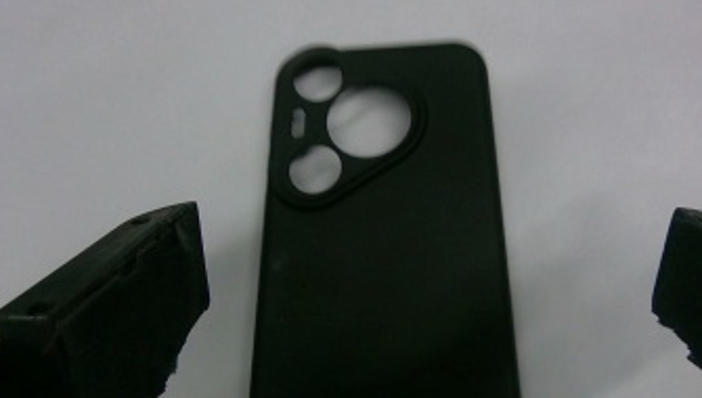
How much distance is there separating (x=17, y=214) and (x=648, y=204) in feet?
0.737

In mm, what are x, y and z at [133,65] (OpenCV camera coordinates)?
(-90, -55, 197)

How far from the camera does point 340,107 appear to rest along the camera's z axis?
0.568 feet

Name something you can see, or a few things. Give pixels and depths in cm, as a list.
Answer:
- black phone case (390, 258): 13.9 cm

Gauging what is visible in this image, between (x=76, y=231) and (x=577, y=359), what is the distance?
0.175 meters

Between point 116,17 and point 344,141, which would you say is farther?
point 116,17

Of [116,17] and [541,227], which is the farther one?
[116,17]

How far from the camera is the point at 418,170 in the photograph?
0.485 ft

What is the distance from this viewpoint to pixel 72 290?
0.064 m

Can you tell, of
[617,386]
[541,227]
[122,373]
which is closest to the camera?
[122,373]

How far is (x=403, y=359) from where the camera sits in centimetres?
13.0

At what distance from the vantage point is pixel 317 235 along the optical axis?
14.7 cm

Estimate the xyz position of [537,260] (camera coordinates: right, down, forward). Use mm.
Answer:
(60, 20, 141)

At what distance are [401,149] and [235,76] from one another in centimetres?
7.9

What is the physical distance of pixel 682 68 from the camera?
0.157 meters

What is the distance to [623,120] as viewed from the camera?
0.153 m

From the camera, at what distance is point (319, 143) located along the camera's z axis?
6.44 inches

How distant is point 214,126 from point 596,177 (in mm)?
140
